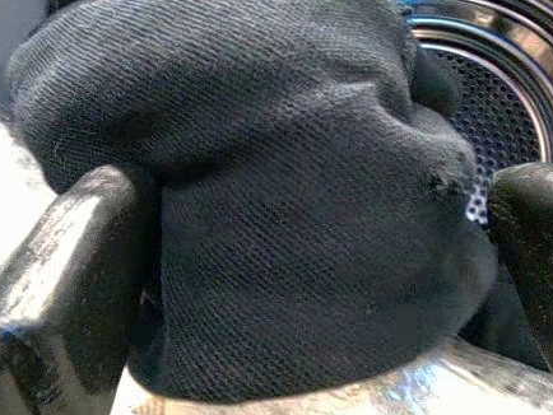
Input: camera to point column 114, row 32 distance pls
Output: Somewhere near 8.4cm.
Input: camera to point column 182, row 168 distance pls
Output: Somewhere near 8.7cm.
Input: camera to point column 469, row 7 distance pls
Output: Somewhere near 65.1cm.
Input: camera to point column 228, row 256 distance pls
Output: Somewhere near 8.4cm.
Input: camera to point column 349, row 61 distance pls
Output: Somewhere near 8.9cm.
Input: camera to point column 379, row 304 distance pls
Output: Somewhere near 8.4cm.
